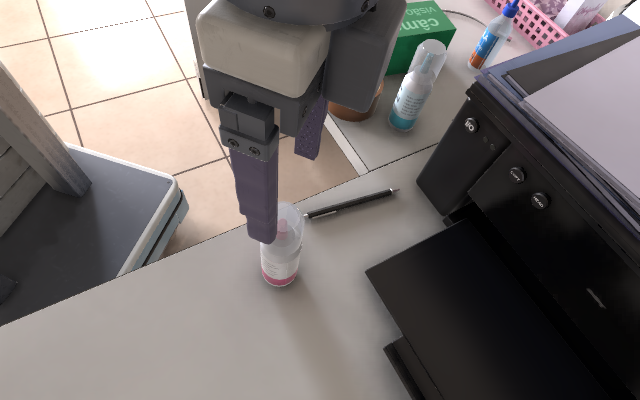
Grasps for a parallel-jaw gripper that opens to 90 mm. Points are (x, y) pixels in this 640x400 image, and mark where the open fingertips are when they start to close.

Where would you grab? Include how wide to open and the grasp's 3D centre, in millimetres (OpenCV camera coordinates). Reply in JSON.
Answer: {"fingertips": [[402, 59], [446, 76]], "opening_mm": 58, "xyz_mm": [130, -164, 453]}

